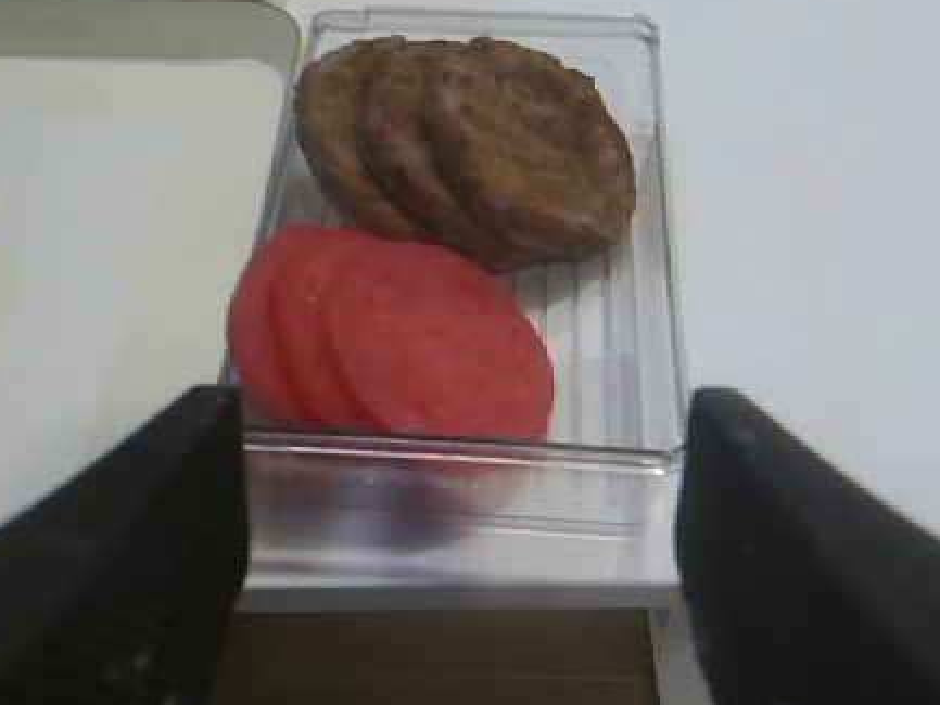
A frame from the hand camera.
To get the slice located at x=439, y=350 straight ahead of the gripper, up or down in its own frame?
In the tool frame, the vertical direction toward the slice located at x=439, y=350 is down.
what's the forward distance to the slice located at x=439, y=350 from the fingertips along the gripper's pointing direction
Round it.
About 19 cm, forward only.
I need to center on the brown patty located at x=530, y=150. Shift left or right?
Easy: right.
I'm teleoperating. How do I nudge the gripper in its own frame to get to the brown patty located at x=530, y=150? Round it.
It's 2 cm right, 4 cm down and 25 cm forward.
